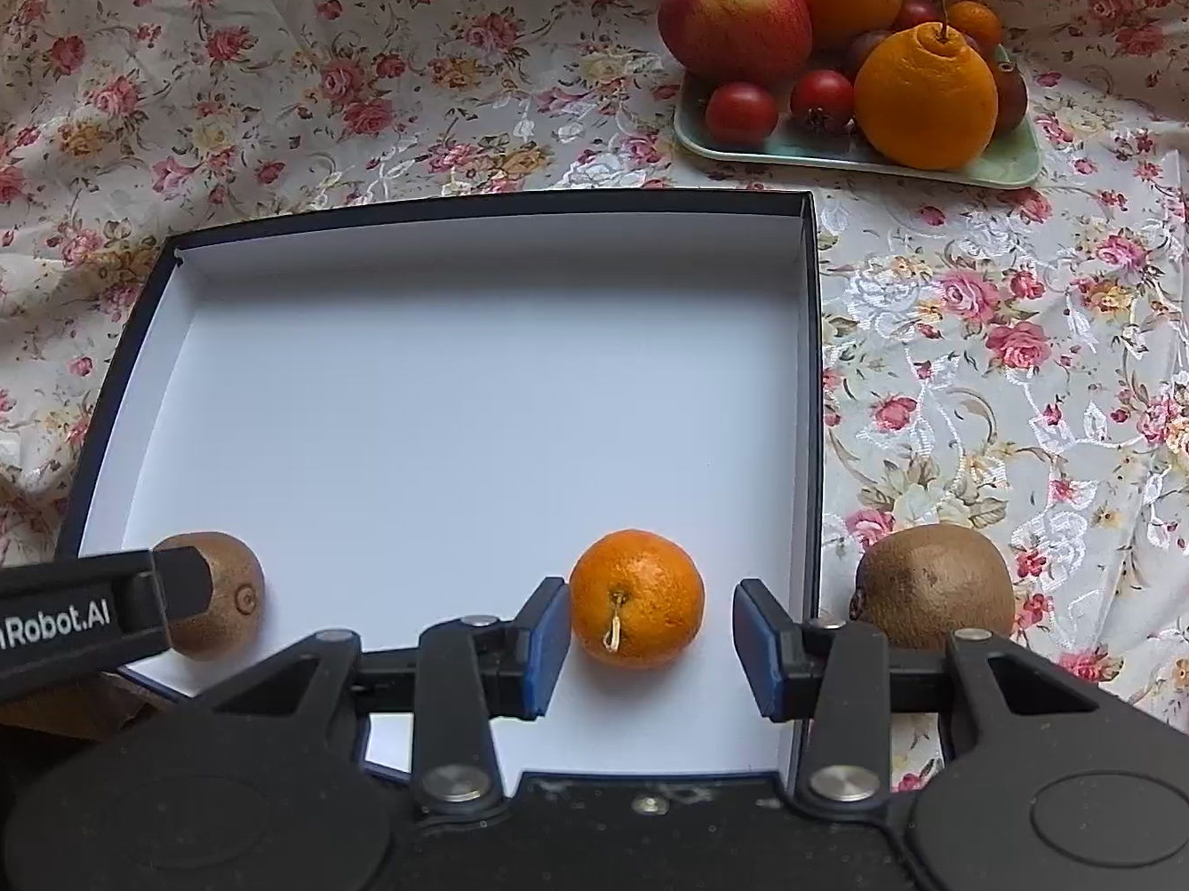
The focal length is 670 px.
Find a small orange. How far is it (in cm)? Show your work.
Pixel: (638, 592)
Edges: (637, 529), (637, 667)
Size in pixels = 667 - 529 = 138 px
Real size: about 4.1 cm
Distance from the camera = focal length * real size / size in pixels = 670 * 4.1 / 138 = 19.9 cm
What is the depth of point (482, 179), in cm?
30.9
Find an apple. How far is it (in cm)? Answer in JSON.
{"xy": [737, 22], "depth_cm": 25.6}
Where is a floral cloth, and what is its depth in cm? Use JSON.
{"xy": [179, 38], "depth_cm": 25.1}
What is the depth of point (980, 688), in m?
0.071
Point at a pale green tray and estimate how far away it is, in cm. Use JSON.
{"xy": [1009, 163], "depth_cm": 27.6}
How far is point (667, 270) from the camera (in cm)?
25.9
